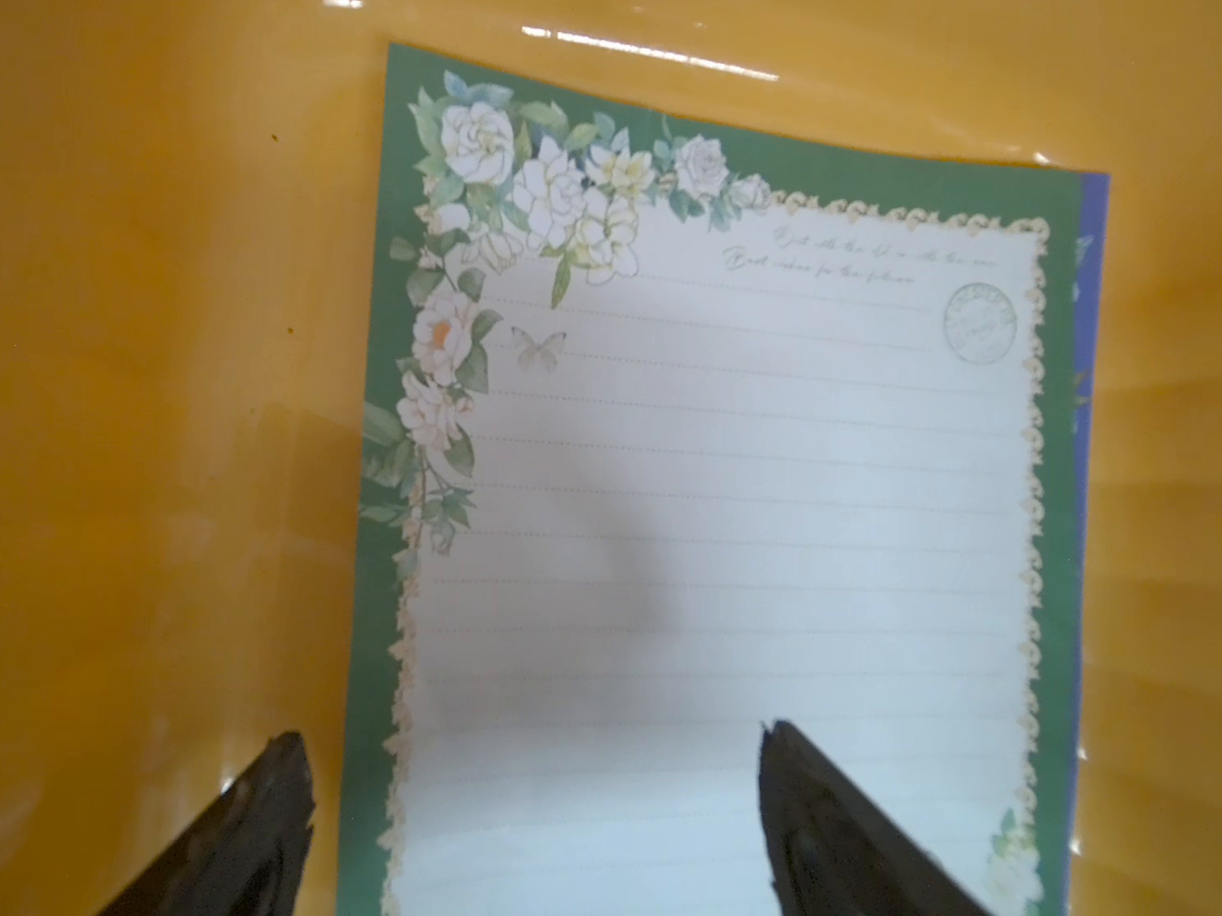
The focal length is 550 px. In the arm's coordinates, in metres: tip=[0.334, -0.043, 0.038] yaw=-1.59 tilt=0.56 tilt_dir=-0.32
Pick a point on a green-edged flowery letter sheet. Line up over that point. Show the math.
Green-edged flowery letter sheet: at (700, 490)
Going straight down, the gripper lands at: (520, 707)
Gap right in the picture ≈ 0.038 m
Gap up in the picture ≈ 0.042 m
Picture right, in the arm's axes = (cos(yaw), sin(yaw)) = (cos(-1.59), sin(-1.59)) = (-0.019, -1.000)
Picture up, in the arm's axes = (-sin(yaw), cos(yaw)) = (1.000, -0.019)
Move = gap right · picture right + gap up · picture up = 0.038 · (-0.019, -1.000) + 0.042 · (1.000, -0.019) = (0.041, -0.039) m
New position = tip + move = (0.334, -0.043) + (0.041, -0.039) = (0.375, -0.082) m
Distance to move = √(0.041² + (-0.039)²) = 0.057 m
Already lined up (within 0.02 m)? 0.057 ≥ 0.02, so no
